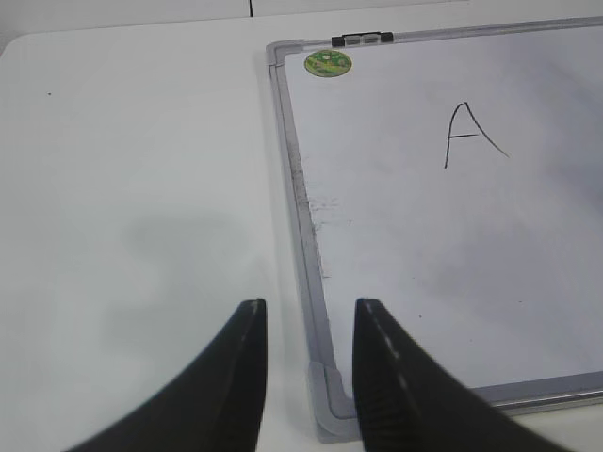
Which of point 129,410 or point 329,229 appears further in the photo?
point 329,229

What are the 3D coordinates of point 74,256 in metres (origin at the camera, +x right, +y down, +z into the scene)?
(-0.186, 0.038, 0.383)

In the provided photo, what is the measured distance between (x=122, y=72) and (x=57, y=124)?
0.340 ft

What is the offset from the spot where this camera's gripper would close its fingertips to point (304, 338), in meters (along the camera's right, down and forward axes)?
(0.000, 0.060, 0.214)

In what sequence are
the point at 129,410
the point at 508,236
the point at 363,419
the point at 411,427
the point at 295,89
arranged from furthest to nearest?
the point at 295,89 > the point at 508,236 > the point at 129,410 > the point at 363,419 > the point at 411,427

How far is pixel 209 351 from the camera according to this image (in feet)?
0.295

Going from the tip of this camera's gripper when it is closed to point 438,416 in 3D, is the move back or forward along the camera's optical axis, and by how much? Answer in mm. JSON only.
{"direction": "back", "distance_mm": 51}

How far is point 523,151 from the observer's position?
448 millimetres

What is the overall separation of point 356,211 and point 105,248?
0.704ft

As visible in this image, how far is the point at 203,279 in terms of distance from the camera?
367 mm

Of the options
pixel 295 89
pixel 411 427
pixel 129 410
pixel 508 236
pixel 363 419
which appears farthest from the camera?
pixel 295 89

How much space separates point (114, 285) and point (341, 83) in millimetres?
320

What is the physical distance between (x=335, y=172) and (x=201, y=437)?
0.380 metres

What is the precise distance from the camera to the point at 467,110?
0.488 metres

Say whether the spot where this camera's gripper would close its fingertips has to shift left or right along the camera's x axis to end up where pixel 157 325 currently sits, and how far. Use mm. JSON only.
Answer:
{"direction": "left", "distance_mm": 108}

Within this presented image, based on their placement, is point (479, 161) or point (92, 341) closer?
point (92, 341)

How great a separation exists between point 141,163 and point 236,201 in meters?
0.109

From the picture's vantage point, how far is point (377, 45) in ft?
1.869

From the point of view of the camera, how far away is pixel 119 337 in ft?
1.107

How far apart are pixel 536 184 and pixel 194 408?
420 millimetres

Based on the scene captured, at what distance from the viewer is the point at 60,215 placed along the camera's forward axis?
412mm

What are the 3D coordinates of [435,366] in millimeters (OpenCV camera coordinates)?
(24, 28, 84)

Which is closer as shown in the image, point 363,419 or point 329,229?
point 363,419

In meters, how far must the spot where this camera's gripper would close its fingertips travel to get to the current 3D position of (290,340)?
0.222

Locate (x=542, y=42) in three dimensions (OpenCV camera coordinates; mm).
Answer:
(291, -203, 566)

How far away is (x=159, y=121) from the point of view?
1.612 feet

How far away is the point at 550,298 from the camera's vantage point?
1.140 ft
